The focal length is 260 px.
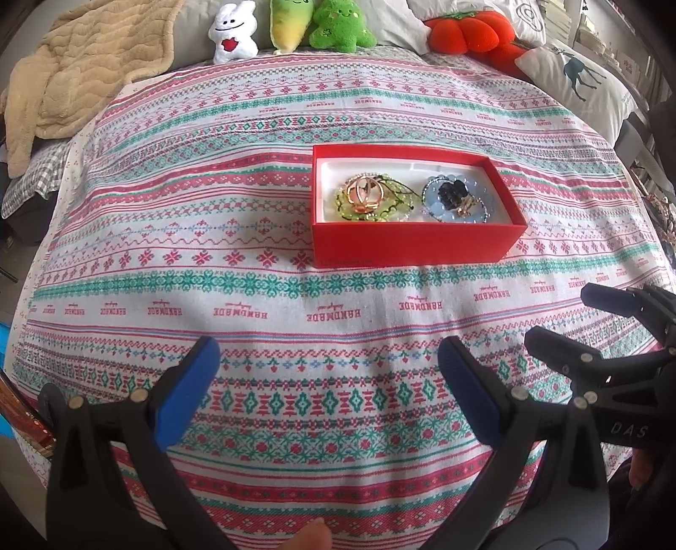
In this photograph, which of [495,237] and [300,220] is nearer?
[495,237]

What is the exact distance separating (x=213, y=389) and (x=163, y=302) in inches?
3.32

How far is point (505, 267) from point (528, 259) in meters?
0.037

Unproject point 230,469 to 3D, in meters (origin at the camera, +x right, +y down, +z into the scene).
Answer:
(-0.065, 0.135, 0.127)

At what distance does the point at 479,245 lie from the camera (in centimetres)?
19.1

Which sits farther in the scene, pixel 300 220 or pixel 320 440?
pixel 300 220

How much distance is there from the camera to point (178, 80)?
13.69 inches

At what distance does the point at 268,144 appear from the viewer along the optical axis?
0.888 feet

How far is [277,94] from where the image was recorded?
34.1 cm

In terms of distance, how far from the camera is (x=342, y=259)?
8.05 inches

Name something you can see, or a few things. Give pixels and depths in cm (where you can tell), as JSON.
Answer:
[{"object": "beige blanket", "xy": [85, 68]}, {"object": "cloth", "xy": [253, 296], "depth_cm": 19.6}, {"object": "green bead bracelet", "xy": [392, 207]}, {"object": "pale blue bead bracelet", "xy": [439, 205]}, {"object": "red open box", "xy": [414, 248], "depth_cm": 19.3}]

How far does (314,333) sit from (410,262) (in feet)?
0.320

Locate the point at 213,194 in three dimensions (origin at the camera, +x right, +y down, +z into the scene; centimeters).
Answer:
(-11.4, -7.3, 23.8)

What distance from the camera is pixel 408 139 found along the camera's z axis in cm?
27.5

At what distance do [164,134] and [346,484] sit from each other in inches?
18.52

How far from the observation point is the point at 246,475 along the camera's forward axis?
125 mm

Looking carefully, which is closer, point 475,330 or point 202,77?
point 475,330

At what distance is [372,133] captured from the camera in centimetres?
27.9
